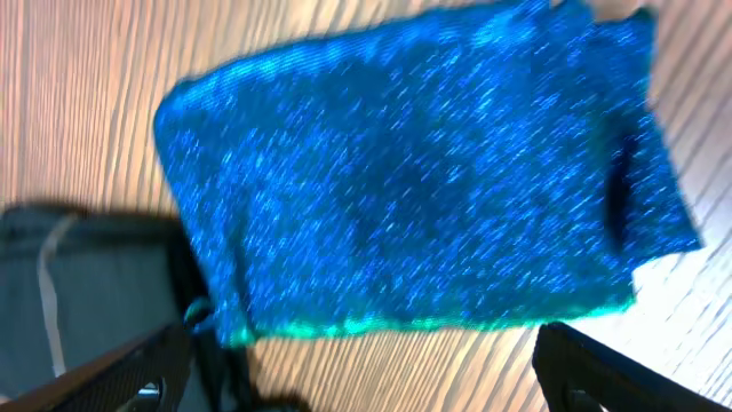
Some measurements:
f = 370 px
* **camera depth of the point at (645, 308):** 19.7 cm
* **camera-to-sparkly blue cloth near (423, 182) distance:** 19.7 cm
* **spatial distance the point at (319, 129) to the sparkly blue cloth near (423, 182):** 6.5 cm
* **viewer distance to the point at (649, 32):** 16.4 cm
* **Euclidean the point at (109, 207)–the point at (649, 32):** 35.3 cm
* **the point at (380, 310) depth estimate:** 21.8 cm
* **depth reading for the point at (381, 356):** 24.8 cm
